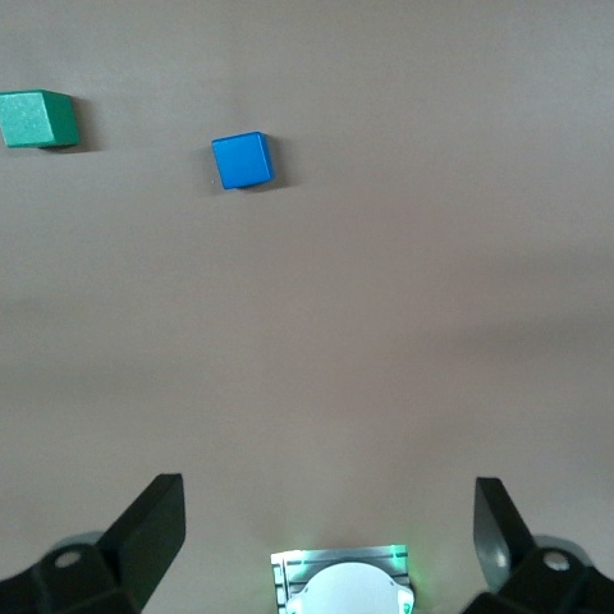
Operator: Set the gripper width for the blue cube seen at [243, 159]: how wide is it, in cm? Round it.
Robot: Maybe 5 centimeters.
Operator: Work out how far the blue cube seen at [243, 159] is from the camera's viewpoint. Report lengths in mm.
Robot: Around 501 millimeters.
